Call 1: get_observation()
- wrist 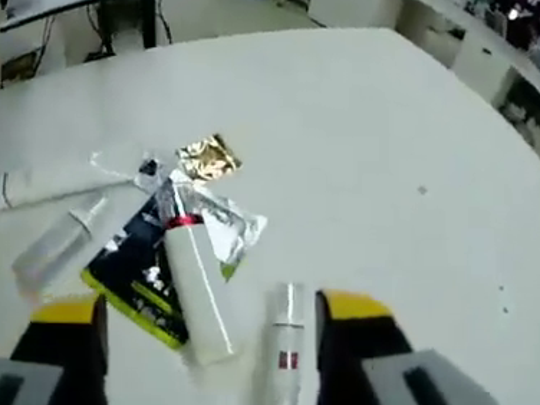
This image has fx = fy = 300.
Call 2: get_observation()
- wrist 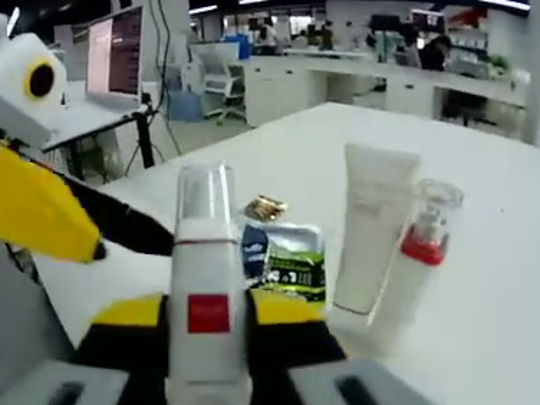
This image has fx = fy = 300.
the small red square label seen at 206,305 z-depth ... 10.1 cm
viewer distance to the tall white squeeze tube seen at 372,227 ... 22.7 cm
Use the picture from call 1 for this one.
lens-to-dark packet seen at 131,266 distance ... 25.5 cm
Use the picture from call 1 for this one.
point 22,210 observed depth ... 25.2 cm
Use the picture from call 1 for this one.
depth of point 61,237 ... 22.7 cm
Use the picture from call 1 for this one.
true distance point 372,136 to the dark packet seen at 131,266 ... 38.2 cm
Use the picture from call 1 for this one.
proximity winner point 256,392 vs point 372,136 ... Point 256,392
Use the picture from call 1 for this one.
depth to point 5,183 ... 23.3 cm
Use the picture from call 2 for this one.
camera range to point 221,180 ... 13.4 cm
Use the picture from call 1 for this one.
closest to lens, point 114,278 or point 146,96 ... Point 114,278
